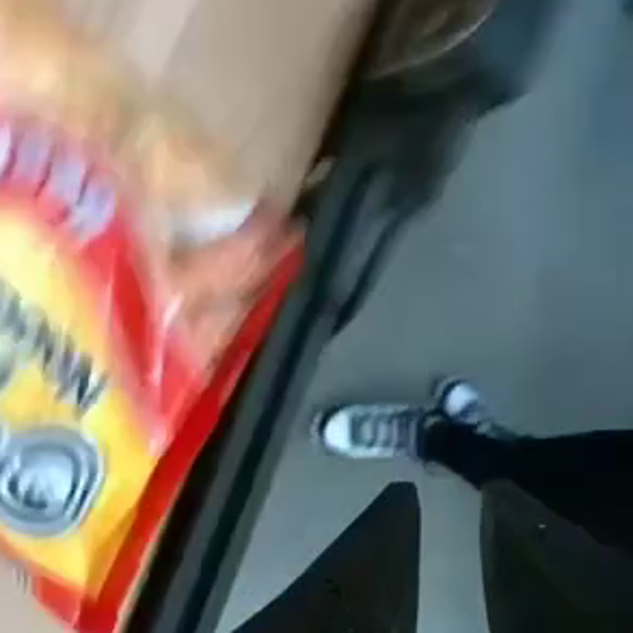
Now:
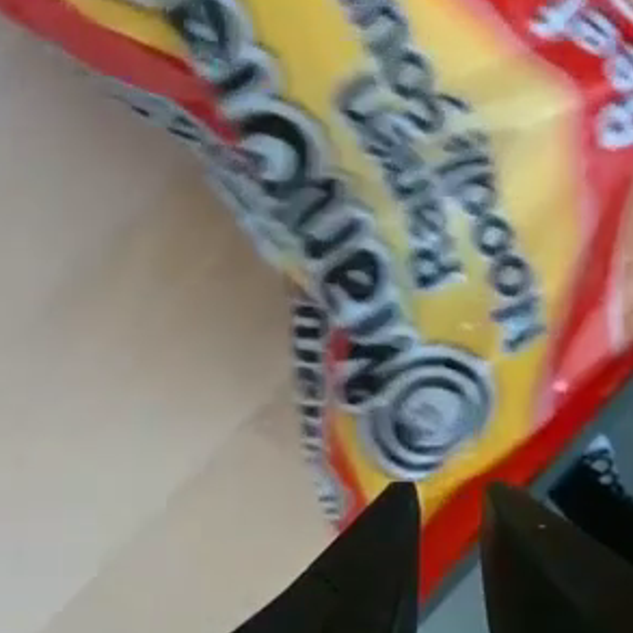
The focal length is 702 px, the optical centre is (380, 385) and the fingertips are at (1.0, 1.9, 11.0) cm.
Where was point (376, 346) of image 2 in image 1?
out of view
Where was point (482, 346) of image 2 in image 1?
[65, 414]
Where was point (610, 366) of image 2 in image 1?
[212, 380]
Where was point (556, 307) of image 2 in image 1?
[112, 360]
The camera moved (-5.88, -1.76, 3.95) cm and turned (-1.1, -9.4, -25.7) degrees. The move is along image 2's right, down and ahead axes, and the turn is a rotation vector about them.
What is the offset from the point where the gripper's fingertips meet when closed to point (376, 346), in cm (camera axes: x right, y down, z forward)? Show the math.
Same point in image 1: out of view, so can't triangulate
Depth: about 11.5 cm
Right of the camera = (x - centre x) * depth / focal length = (376 - 380) * 11.5 / 702 = -0.1 cm
Down from the camera = (y - centre y) * depth / focal length = (346 - 385) * 11.5 / 702 = -0.6 cm
Offset = (right, down, depth) - fingertips = (-0.1, -0.6, 11.5) - (1.0, 1.9, 11.0) = (-1.1, -2.5, 0.5) cm
Between the fingers? no
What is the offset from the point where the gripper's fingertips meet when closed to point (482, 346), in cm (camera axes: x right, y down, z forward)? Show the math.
Same point in image 1: (65, 414)
Lens distortion: small
Without the rotation = (65, 414) rotated by (1.1, 9.4, 25.7) degrees = (211, 292)
Parallax in x = 211 - 482 = -271 px
Pixels from centre = 211 - 380 = -169 px
Depth = (focal length * move right - pixels from centre * move ahead) / parallax = (702 * (-5.88) - (-169) * 3.95) / (-271) = (-4127.76 - (-667.55)) / (-271) = -3460.21 / (-271) = 12.8 cm
Right of the camera = (x - centre x) * depth / focal length = (482 - 380) * 12.8 / 702 = 1.9 cm
Down from the camera = (y - centre y) * depth / focal length = (346 - 385) * 12.8 / 702 = -0.7 cm
Offset = (right, down, depth) - fingertips = (1.9, -0.7, 12.8) - (1.0, 1.9, 11.0) = (0.9, -2.6, 1.8) cm
Between the fingers? no
